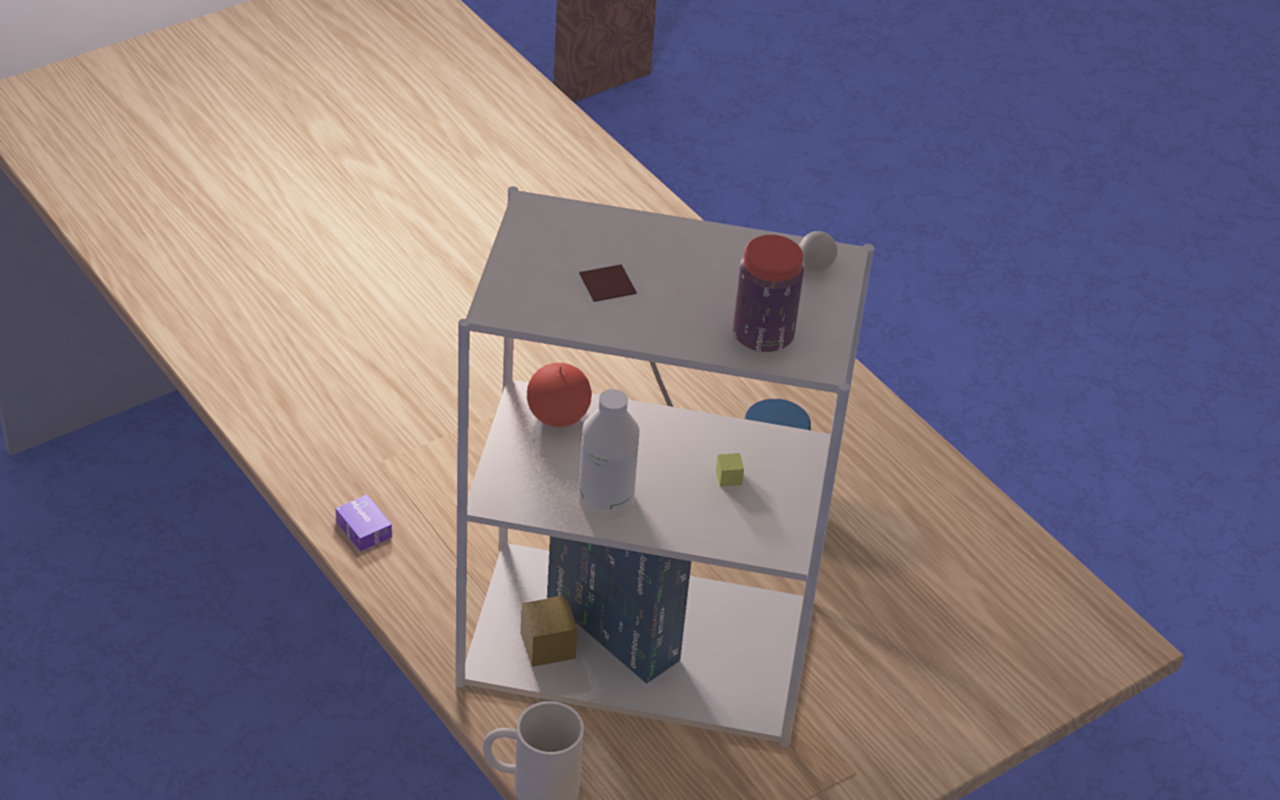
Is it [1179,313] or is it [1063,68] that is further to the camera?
[1063,68]

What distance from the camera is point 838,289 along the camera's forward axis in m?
2.31

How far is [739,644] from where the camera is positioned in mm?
2673

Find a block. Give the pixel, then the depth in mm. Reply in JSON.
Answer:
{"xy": [548, 630], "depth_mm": 2601}

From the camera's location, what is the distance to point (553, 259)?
2.32m

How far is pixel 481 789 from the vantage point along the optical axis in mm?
3435

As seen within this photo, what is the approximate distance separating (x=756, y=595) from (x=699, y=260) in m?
0.56

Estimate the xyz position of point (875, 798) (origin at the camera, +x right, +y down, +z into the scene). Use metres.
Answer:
(0.263, 0.445, 2.537)

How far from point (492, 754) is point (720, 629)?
0.34m

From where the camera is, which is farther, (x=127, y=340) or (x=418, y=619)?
(x=127, y=340)

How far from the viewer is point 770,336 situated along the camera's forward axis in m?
2.21

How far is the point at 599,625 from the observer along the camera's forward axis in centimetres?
264.1

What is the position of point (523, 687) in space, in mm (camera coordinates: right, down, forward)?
(-134, 330, 2606)

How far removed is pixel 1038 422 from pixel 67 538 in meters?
1.71

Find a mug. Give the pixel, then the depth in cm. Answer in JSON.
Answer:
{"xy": [543, 752], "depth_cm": 242.3}

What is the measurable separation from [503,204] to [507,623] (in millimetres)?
804

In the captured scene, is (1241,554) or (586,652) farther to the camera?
(1241,554)

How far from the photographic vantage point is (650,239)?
2.35m

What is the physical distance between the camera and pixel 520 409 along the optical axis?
2.55 metres
